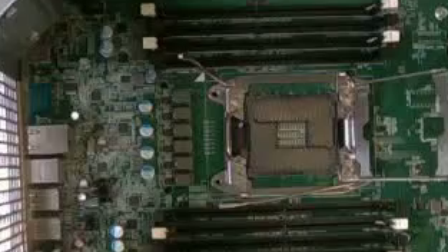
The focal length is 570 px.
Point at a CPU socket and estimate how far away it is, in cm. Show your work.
Position in the image: (292, 125)
Endpoints: (224, 135), (360, 132)
Apparent size = √((360 - 224)² + (135 - 132)²) = 136 px
True size ≈ 8.4 cm
Distance from the camera = focal length × true size / apparent size = 570 × 8.4 / 136 = 35.2 cm
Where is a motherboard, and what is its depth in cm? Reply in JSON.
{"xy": [276, 173], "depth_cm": 35.3}
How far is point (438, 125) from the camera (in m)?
0.355
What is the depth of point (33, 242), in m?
0.333
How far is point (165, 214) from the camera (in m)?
0.350
